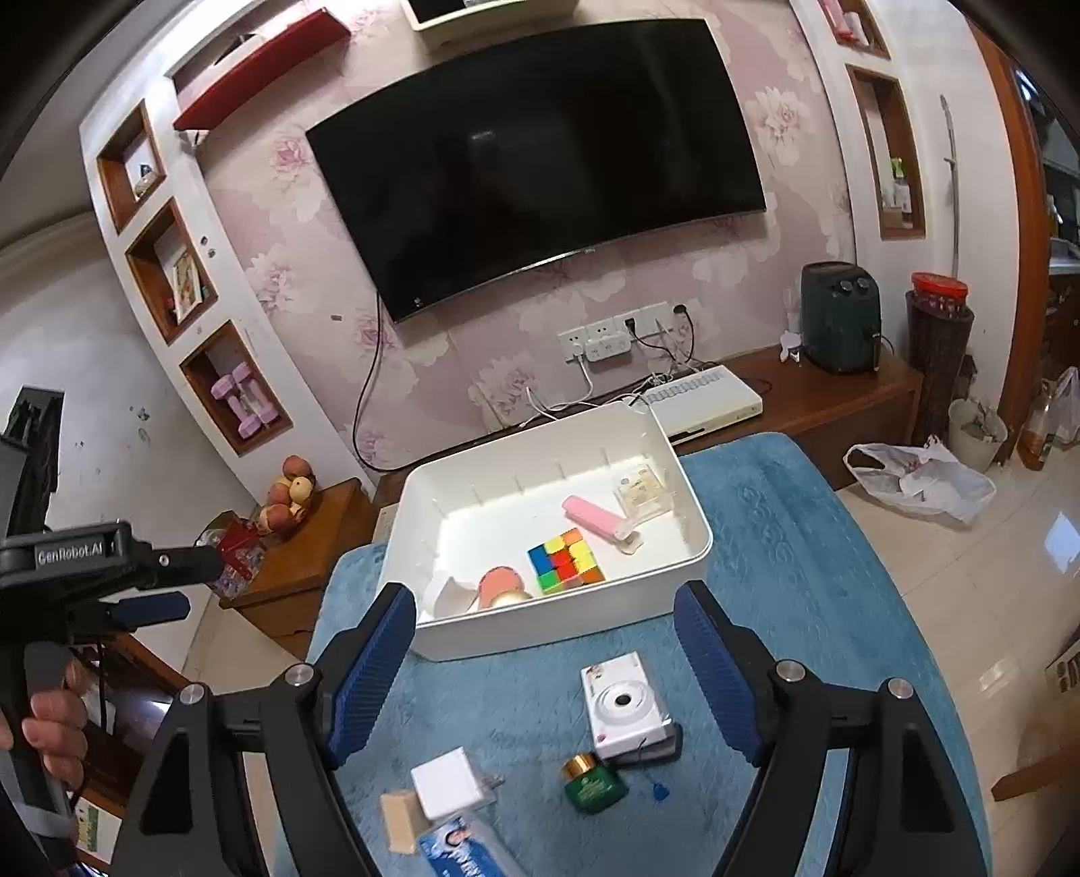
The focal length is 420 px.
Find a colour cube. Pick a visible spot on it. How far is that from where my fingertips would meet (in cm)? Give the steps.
Where the fingertips would meet: at (550, 591), depth ≈ 12.9 cm
Colour cube: at (564, 564), depth ≈ 36.6 cm
Forward = object depth - fingertip depth = 36.6 - 12.9 = 23.7 cm
Right of the fingertips ≈ 1.5 cm
Down from the fingertips ≈ 4.2 cm
Total distance = √(forward² + right² + down²) = √(23.7² + 1.5² + 4.2²) = 24.1 cm
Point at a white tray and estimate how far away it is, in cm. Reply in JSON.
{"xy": [474, 510], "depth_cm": 55.0}
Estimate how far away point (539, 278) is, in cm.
100.8
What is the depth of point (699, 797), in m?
0.221
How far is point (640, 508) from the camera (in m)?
0.441
